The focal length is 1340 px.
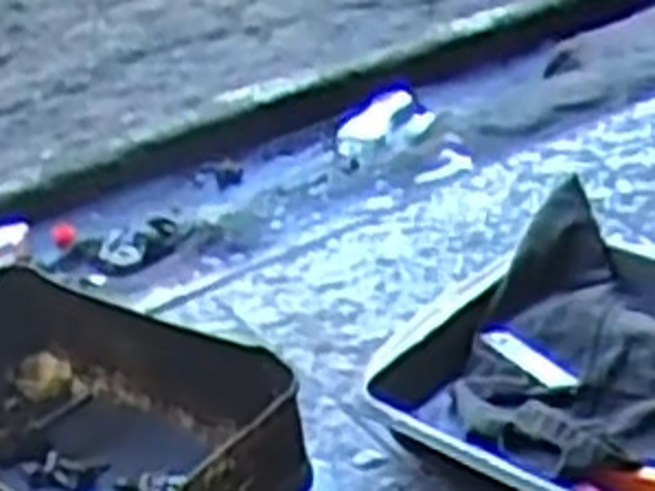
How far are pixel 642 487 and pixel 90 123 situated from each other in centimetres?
83.1

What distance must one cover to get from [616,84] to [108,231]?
0.50 m

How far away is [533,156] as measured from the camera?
1139 millimetres

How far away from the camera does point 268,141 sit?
1.35 m

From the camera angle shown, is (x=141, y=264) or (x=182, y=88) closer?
(x=141, y=264)

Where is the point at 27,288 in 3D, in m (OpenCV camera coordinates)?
(-0.194, 0.028, 0.892)

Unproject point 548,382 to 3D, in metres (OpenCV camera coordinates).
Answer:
(0.140, 0.087, 0.838)

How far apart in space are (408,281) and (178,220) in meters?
0.33

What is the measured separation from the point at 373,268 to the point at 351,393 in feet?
0.53

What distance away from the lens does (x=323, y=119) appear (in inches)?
53.79

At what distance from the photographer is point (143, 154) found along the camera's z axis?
1321 mm

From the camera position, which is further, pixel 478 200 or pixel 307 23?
pixel 307 23

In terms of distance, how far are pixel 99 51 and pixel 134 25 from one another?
7.6 centimetres

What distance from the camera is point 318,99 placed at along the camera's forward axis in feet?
4.54

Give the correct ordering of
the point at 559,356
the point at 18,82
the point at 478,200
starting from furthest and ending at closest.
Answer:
the point at 18,82, the point at 478,200, the point at 559,356

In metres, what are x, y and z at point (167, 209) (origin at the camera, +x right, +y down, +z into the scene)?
(-0.149, -0.034, 1.273)

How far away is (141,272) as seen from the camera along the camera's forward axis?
1.17 metres

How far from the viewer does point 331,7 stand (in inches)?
64.33

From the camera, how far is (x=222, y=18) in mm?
1619

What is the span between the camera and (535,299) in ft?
2.93

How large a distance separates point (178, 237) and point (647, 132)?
431 mm

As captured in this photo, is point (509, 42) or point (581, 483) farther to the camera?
point (509, 42)

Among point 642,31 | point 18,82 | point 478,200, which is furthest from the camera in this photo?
point 18,82
